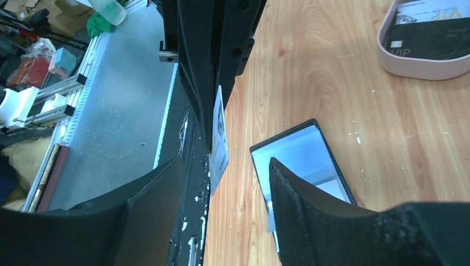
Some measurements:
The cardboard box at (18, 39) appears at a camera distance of 381.7 cm.
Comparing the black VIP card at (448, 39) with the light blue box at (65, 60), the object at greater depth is the light blue box.
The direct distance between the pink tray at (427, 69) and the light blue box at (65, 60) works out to 362.1 cm.
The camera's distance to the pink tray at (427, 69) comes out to 26.2 cm.
